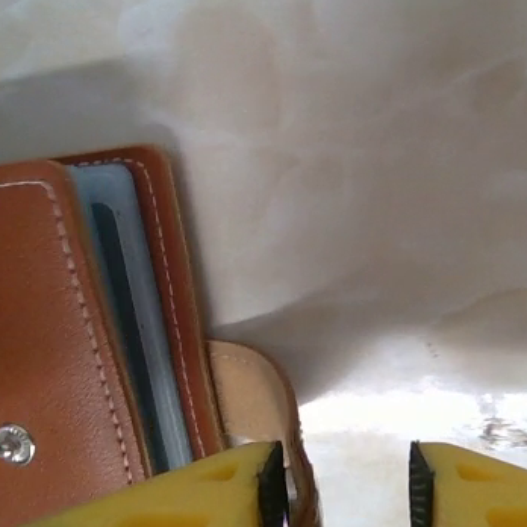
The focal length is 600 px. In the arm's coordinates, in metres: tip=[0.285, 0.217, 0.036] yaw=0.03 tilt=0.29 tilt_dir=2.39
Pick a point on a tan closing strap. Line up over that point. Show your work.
Tan closing strap: pixel (268, 406)
Where the gripper would land: (376, 386)
Error right in the image ≈ -0.022 m
Error up in the image ≈ -0.004 m
Image right, in the arm's axes = (cos(yaw), sin(yaw)) = (cos(0.03), sin(0.03)) = (1.000, 0.030)
Image up, in the arm's axes = (-sin(yaw), cos(yaw)) = (-0.030, 1.000)
Move = error right · image right + error up · image up = -0.022 · (1.000, 0.030) + (-0.004) · (-0.030, 1.000) = (-0.022, -0.005) m
Goal = tip + move = (0.285, 0.217) + (-0.022, -0.005) = (0.263, 0.212) m
Length of the move = √((-0.022)² + (-0.005)²) = 0.023 m
Already lined up (within 0.02 m)? 0.023 ≥ 0.02, so no
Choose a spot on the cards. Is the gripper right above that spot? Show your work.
Cards: pixel (147, 330)
Where the gripper would land: (376, 386)
Error right in the image ≈ -0.040 m
Error up in the image ≈ 0.016 m
Image right, in the arm's axes = (cos(yaw), sin(yaw)) = (cos(0.03), sin(0.03)) = (1.000, 0.030)
Image up, in the arm's axes = (-sin(yaw), cos(yaw)) = (-0.030, 1.000)
Move = error right · image right + error up · image up = -0.040 · (1.000, 0.030) + 0.016 · (-0.030, 1.000) = (-0.040, 0.015) m
Goal = tip + move = (0.285, 0.217) + (-0.040, 0.015) = (0.245, 0.232) m
Length of the move = √((-0.040)² + 0.015²) = 0.043 m
Lined up (within 0.02 m)? 0.043 ≥ 0.02, so no
